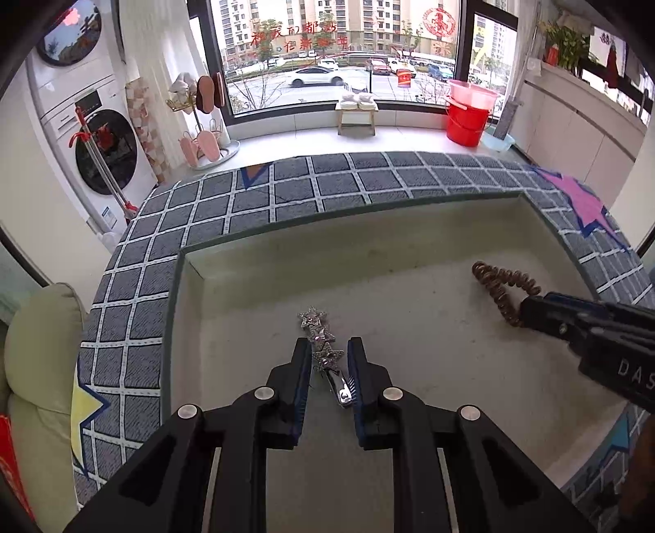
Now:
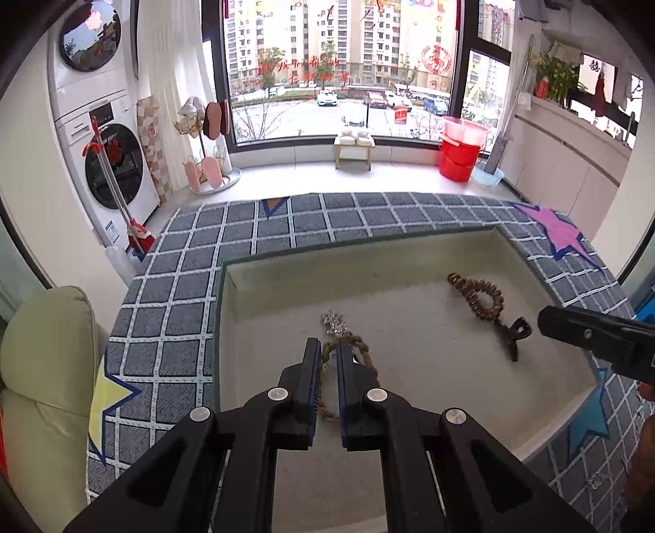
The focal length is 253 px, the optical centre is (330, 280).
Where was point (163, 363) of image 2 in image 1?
[128, 371]
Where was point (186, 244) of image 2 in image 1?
[156, 229]
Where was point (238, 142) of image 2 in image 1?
[235, 114]
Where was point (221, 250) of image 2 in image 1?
[191, 232]
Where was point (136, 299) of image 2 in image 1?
[104, 298]
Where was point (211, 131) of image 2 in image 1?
[205, 105]
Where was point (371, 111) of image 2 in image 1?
[374, 78]
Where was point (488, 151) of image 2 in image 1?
[497, 116]
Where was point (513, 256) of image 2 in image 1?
[543, 231]
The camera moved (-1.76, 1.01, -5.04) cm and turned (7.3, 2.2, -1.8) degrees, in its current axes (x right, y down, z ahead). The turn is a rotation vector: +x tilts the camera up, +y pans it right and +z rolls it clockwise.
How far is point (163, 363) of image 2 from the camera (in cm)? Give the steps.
In image 1: (128, 371)
Lens distortion: too large to triangulate
Depth ≈ 16.8 cm
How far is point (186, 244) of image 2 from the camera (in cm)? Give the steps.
In image 1: (156, 229)
Lens distortion: too large to triangulate
Depth ≈ 26.5 cm
